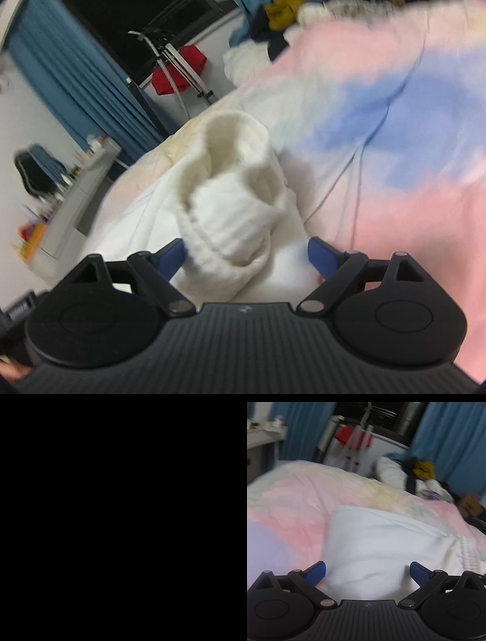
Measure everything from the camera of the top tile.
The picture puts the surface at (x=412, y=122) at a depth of 168 mm.
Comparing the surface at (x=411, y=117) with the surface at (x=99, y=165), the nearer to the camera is the surface at (x=411, y=117).
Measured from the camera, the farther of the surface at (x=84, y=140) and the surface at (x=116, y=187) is the surface at (x=84, y=140).
